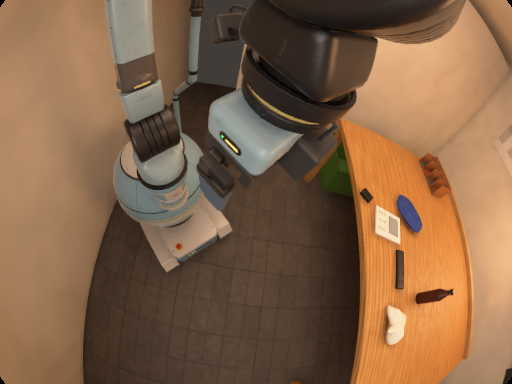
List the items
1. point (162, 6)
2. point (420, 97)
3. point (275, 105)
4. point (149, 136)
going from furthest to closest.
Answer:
point (420, 97) > point (162, 6) > point (149, 136) > point (275, 105)

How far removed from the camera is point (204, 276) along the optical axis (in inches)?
47.06

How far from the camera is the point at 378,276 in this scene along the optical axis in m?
0.66

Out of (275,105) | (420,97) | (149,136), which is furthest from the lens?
(420,97)

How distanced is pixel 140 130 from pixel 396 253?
1.13 metres

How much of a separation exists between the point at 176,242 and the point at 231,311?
1.964 feet

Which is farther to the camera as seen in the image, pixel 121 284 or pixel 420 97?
pixel 420 97

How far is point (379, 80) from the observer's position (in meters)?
1.20

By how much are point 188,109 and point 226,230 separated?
1490 mm

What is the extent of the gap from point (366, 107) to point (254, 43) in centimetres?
190.9

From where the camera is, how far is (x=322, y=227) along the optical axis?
1.57 m

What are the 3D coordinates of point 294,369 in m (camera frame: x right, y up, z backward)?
(0.283, -1.307, -0.948)

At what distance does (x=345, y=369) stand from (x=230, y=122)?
1905 mm

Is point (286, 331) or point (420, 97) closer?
point (286, 331)

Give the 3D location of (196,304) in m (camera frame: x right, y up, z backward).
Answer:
(-0.402, -0.759, -1.087)

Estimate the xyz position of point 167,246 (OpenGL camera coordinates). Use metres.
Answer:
(-0.542, -0.334, -1.047)

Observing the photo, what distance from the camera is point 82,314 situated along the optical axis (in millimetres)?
756

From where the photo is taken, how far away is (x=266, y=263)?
133.2 cm

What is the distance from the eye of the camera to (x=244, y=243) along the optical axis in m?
1.37

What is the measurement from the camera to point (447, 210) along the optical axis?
3.450 feet

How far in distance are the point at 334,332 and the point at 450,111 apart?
8.093 feet

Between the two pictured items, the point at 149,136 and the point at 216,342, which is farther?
the point at 216,342

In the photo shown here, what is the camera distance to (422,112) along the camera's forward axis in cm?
130.3
